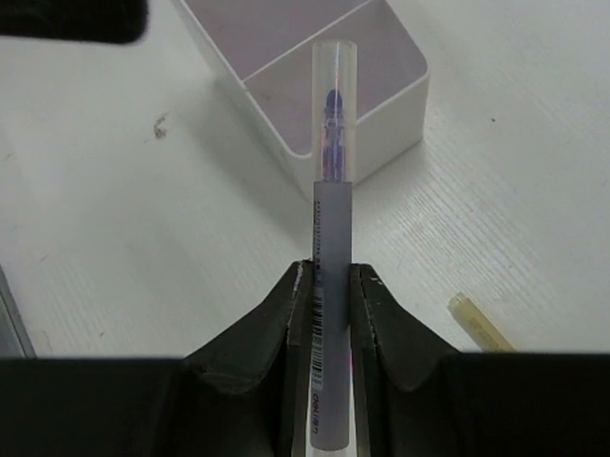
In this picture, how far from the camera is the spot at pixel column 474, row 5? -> About 37.0 cm.
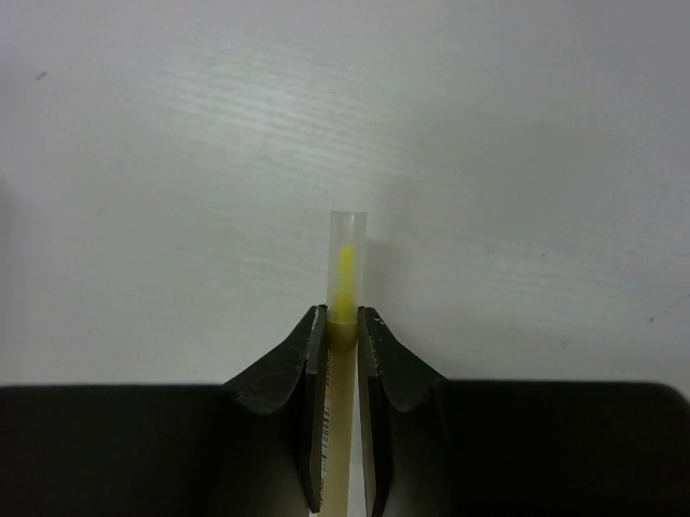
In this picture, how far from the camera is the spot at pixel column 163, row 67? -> About 18.4 cm.
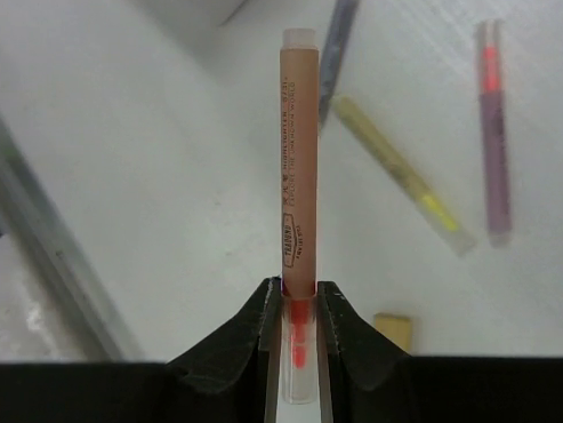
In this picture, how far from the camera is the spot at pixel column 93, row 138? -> About 35.3 cm.
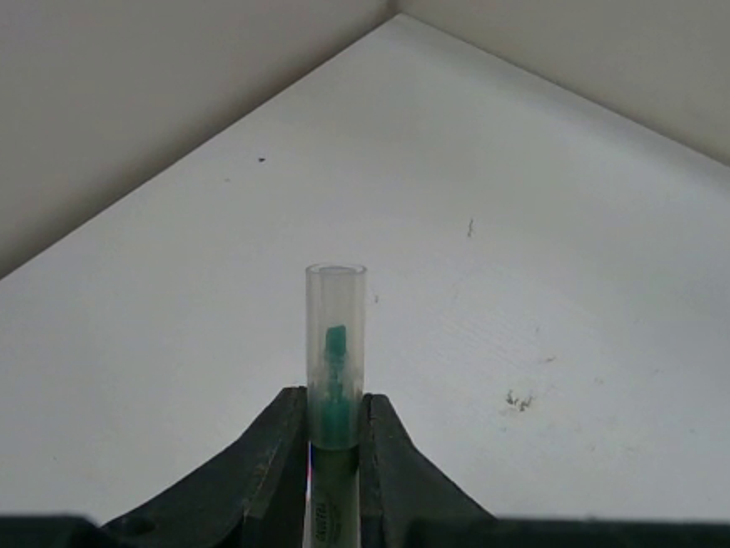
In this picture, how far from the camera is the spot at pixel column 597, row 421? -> About 34.9 cm.
